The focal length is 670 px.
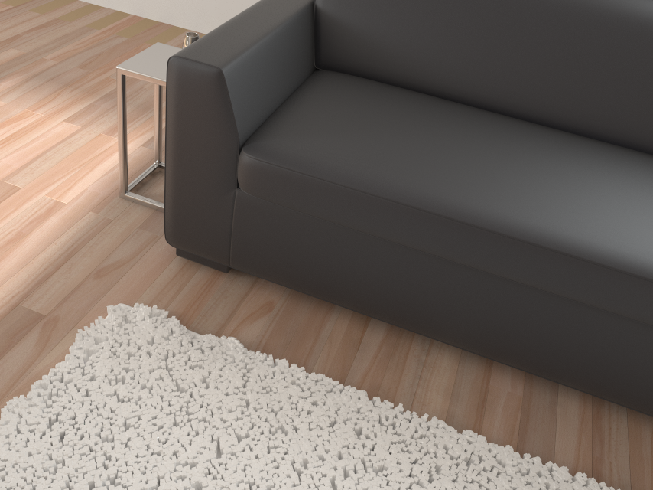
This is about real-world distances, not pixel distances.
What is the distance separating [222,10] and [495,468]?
2521 millimetres

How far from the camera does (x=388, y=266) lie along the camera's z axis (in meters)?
1.72

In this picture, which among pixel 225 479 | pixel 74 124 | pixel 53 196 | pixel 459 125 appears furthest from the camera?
pixel 74 124

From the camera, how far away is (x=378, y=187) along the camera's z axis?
1.59 metres

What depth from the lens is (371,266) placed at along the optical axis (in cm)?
174

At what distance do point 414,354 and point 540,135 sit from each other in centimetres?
70

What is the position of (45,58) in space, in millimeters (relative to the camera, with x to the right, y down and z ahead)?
(-1254, -824, 2903)

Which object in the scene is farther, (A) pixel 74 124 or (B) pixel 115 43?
(B) pixel 115 43

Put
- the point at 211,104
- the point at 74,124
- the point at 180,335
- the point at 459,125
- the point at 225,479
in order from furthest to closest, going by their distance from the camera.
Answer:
the point at 74,124, the point at 459,125, the point at 180,335, the point at 211,104, the point at 225,479

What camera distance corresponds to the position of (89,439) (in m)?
1.48

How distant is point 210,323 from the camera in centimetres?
183

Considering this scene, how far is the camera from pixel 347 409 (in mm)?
1635

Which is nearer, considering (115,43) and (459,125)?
(459,125)

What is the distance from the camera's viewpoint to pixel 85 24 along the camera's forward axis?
3257 millimetres

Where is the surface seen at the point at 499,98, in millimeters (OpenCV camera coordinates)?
(509, -428, 1940)

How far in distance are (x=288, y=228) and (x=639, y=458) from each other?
1.00 m

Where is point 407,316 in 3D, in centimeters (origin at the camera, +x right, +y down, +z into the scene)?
(21, 18, 179)

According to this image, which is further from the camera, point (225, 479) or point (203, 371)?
point (203, 371)

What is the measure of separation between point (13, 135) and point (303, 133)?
126 cm

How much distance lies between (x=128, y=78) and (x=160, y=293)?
1354 millimetres

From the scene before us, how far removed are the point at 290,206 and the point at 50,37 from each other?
2050 mm

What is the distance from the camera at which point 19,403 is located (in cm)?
153

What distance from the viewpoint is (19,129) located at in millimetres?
2427
